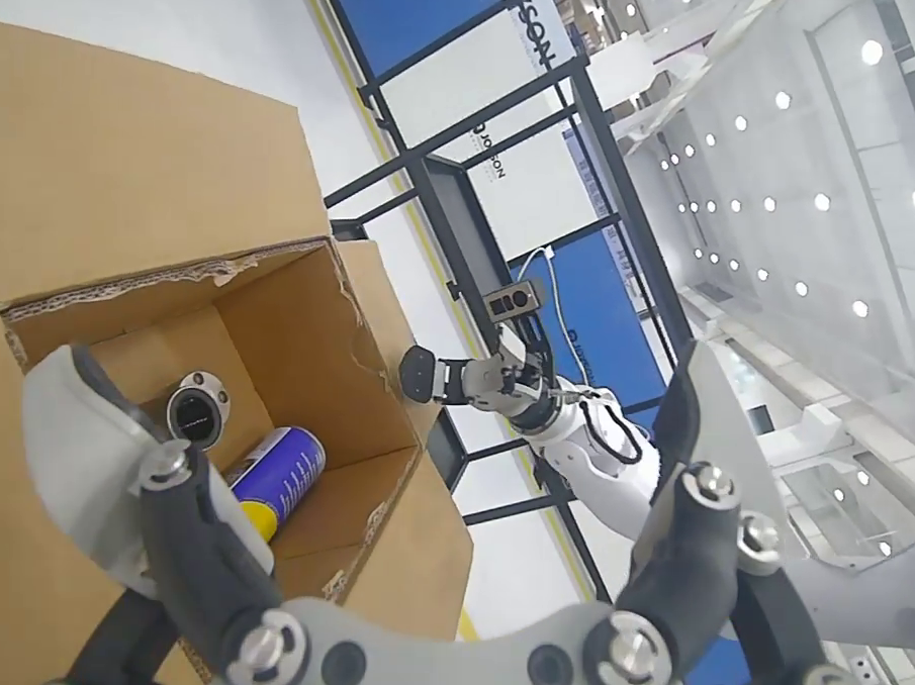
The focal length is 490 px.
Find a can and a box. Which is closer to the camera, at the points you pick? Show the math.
Can: at (287, 463), depth ~ 43.4 cm
Box: at (143, 211), depth ~ 26.0 cm
Compare the depths: 26.0 < 43.4
Answer: box
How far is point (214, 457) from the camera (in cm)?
43.6
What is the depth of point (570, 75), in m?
0.830
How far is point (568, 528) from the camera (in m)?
3.376
